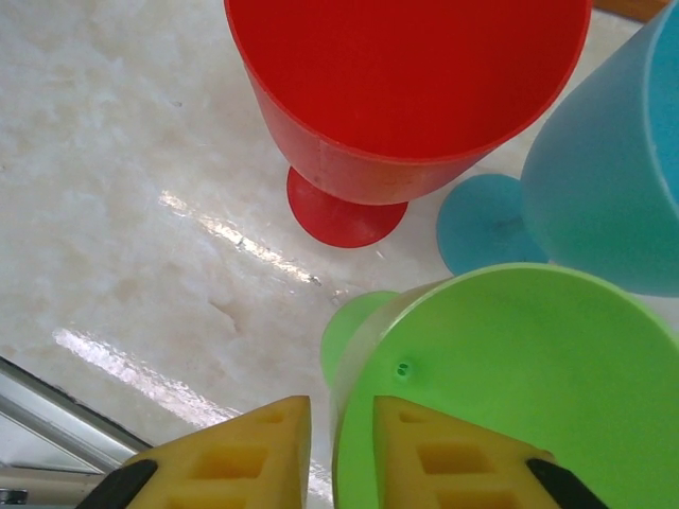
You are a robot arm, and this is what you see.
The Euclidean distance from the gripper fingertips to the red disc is 16.6 cm.
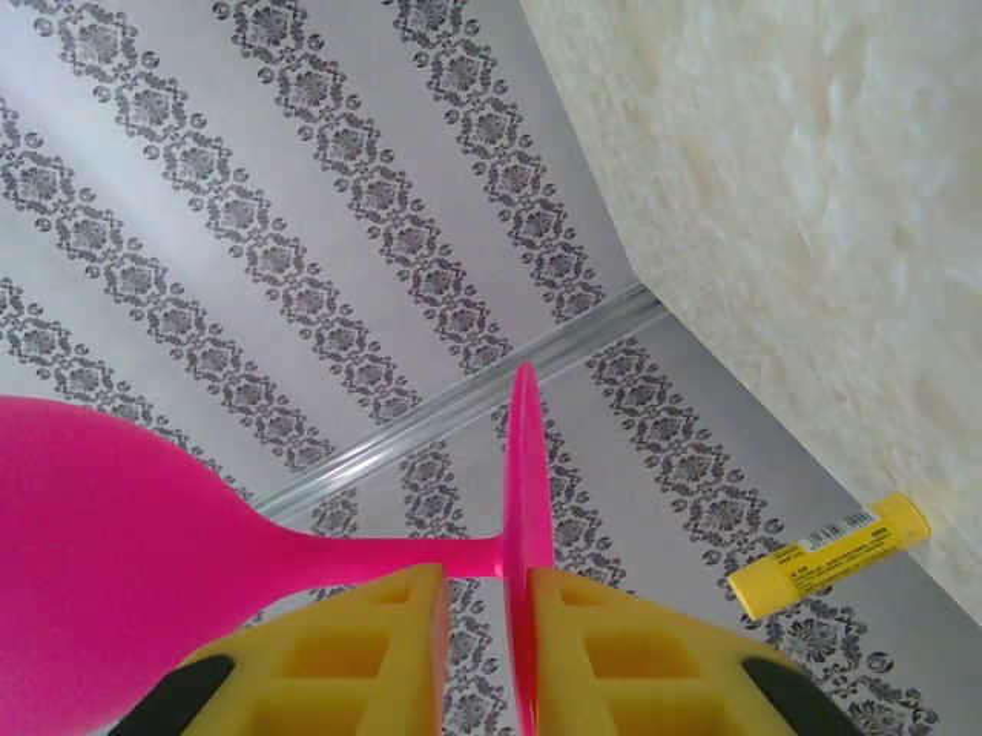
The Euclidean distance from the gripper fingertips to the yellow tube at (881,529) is 31.4 cm.
